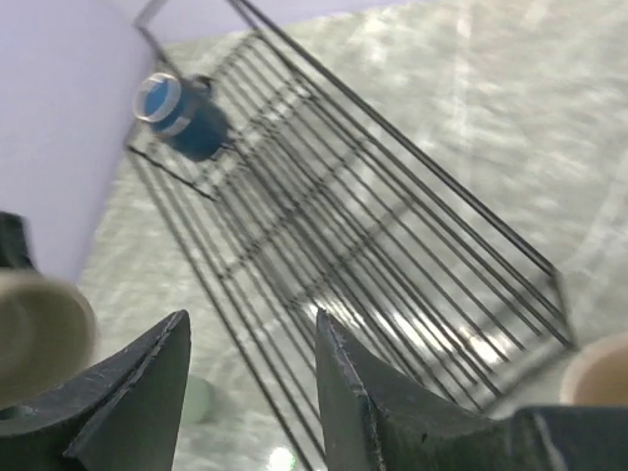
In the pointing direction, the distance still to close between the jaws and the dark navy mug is 323 mm.
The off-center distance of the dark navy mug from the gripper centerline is 82 mm to the left.
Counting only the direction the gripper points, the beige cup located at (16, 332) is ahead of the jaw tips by 50 mm.
